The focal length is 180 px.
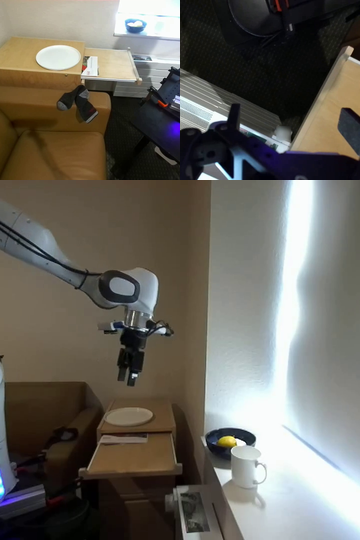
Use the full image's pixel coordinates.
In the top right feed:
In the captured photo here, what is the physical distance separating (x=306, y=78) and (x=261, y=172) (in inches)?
47.48

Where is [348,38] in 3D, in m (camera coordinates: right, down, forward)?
(0.485, -0.318, 1.169)

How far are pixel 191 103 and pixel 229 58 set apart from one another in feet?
2.131

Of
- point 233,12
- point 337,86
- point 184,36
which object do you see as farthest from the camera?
point 184,36

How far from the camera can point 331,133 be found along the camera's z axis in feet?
1.875

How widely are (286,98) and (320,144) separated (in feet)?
2.296

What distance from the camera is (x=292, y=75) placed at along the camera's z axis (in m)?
1.247

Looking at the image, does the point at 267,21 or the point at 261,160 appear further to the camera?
the point at 267,21

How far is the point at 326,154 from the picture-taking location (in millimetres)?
100

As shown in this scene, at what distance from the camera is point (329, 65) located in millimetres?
1251

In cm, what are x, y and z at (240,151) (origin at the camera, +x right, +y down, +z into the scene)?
(-1.4, 3.0, 8.9)

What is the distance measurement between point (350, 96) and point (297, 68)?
0.709 meters

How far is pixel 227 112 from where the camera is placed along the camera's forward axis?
0.685 meters

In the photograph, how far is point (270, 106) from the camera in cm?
126.6

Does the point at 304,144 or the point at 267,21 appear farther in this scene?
the point at 304,144

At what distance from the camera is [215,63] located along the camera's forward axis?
3.971 ft

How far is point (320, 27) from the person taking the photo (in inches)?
47.75

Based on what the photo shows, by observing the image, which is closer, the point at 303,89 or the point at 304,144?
the point at 304,144

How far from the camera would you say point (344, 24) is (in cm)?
122.2

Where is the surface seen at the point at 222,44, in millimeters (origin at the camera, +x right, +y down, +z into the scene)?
(-314, -304, 1197)

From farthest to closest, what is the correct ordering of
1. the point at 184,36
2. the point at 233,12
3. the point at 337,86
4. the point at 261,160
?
1. the point at 184,36
2. the point at 337,86
3. the point at 233,12
4. the point at 261,160

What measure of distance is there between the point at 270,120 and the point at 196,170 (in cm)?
81.3

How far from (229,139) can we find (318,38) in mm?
1231
